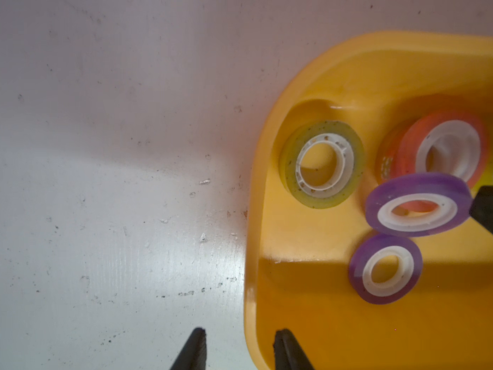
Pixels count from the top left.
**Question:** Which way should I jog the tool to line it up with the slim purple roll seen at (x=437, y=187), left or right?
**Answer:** Right

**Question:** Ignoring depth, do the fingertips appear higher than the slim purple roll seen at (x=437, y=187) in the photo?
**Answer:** No

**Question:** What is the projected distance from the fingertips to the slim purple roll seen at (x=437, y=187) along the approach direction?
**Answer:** 0.06 meters

